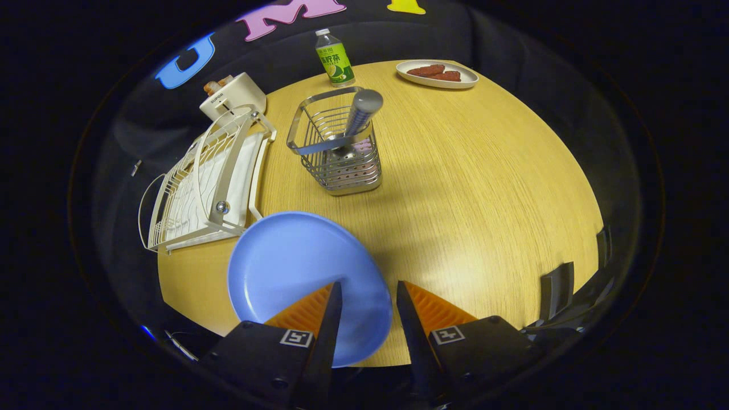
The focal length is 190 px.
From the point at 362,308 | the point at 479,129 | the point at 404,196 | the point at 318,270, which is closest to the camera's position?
the point at 362,308

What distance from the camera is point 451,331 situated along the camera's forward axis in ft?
0.21

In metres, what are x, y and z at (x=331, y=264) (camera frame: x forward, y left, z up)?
(0.163, 0.035, -0.055)

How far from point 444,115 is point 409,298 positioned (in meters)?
0.28

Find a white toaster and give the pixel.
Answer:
(234,97)

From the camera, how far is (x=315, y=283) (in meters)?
0.16

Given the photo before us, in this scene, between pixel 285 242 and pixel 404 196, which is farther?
pixel 404 196

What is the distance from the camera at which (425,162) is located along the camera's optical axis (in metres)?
0.21

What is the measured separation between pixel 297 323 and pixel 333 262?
0.275 feet

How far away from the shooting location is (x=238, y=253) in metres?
0.16

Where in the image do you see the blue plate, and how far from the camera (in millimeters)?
(290, 268), 169 millimeters

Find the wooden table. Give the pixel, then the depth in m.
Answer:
(484,188), 0.179 m

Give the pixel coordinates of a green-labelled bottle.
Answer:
(335,57)

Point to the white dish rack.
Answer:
(199,183)

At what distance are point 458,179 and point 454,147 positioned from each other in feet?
0.19

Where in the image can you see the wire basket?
[342,165]

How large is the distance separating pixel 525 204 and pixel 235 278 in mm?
345

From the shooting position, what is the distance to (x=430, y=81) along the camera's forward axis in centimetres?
25.4

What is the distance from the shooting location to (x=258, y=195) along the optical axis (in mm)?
240

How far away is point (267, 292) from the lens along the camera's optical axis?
161mm

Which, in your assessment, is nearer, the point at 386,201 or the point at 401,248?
the point at 401,248

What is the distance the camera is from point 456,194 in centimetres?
18.3

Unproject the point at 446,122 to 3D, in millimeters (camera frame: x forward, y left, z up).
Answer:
(230, -114, 153)
